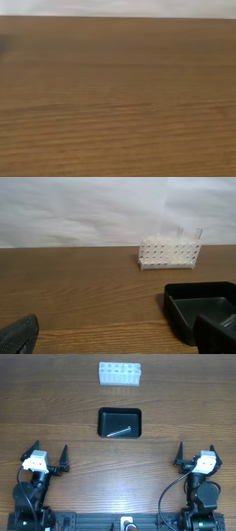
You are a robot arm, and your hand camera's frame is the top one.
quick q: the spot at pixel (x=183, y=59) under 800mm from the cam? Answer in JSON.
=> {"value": true}
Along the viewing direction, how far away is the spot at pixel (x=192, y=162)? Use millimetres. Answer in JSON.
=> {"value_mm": 335}
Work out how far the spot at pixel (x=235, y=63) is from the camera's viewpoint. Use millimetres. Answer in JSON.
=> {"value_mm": 496}
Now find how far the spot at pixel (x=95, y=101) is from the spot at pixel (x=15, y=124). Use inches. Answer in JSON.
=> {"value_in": 3.6}
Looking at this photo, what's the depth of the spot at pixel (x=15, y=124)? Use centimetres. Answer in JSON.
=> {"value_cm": 38.5}
